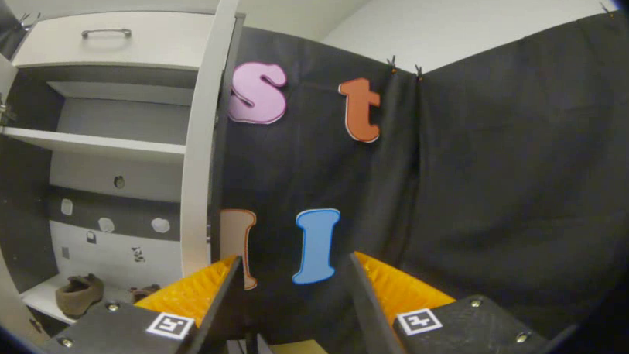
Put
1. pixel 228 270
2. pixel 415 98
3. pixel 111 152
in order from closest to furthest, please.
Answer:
pixel 228 270
pixel 111 152
pixel 415 98

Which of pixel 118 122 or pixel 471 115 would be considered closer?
pixel 118 122

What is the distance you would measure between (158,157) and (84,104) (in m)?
0.390

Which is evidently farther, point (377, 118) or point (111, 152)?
point (377, 118)

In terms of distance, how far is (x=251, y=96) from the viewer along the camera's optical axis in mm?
695

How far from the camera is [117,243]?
51.0 centimetres

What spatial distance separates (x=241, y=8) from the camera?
1546mm

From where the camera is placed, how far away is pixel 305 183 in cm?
76.1

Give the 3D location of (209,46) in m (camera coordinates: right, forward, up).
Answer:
(-0.069, 0.133, 0.098)

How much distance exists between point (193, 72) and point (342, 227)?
26.67 inches

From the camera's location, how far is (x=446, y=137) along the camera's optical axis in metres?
0.866

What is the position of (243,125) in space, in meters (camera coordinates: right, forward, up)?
(-0.206, 0.687, 0.167)

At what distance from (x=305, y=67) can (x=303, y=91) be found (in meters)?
0.117

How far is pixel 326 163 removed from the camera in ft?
2.582

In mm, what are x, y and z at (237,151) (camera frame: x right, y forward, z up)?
(-217, 679, 80)

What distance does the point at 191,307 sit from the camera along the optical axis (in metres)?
0.087

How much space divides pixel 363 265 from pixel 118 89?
594 millimetres

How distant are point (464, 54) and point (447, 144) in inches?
22.37

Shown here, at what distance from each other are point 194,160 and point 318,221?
0.674m

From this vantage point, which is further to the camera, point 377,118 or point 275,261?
point 377,118

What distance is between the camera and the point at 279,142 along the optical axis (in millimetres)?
732

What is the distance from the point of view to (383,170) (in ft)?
2.880

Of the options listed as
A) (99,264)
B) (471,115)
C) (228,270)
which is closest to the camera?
(228,270)
